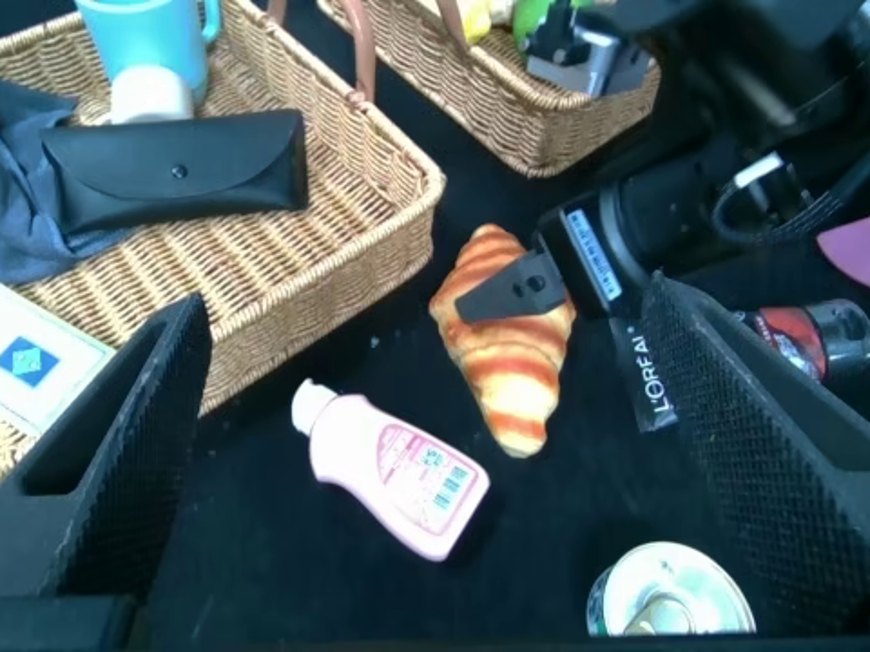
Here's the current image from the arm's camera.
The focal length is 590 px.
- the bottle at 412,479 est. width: 4.5 cm
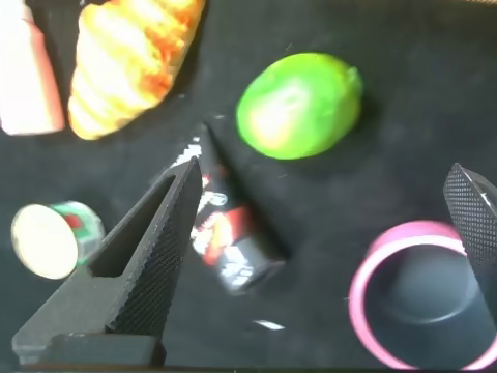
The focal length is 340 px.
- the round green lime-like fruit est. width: 7.5 cm
